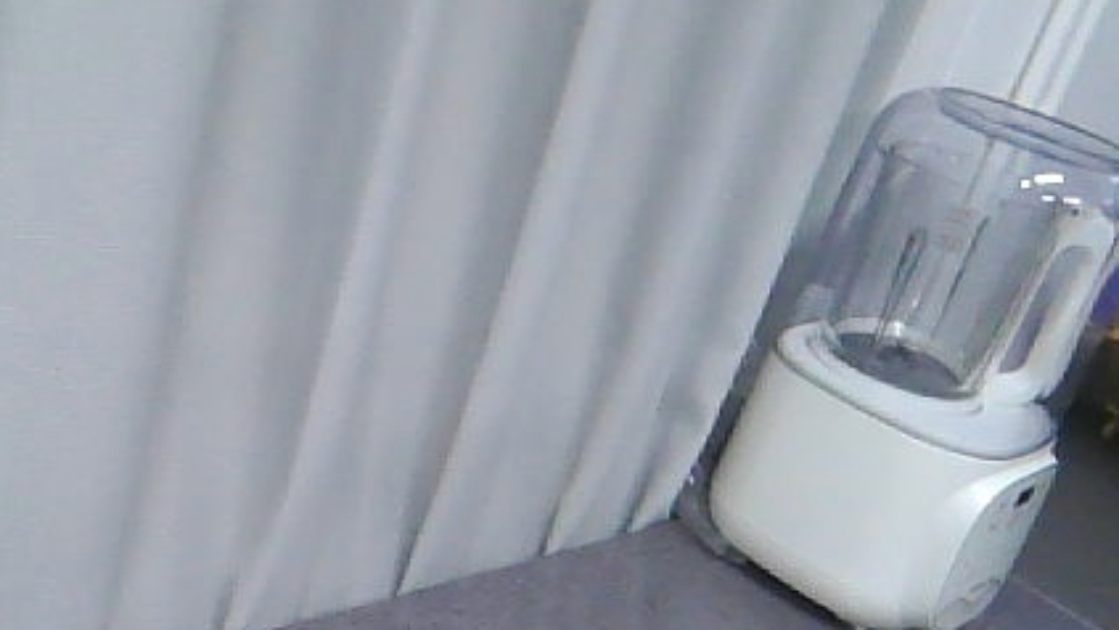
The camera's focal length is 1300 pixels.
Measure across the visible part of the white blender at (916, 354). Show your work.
True span ~ 20.7 cm
Edges: (800, 303), (1054, 416)
Span in pixels = sqrt((1054 - 800)**2 + (416 - 303)**2) = 278 px
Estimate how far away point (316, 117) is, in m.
0.604
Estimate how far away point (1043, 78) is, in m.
1.057
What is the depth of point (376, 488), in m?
0.778
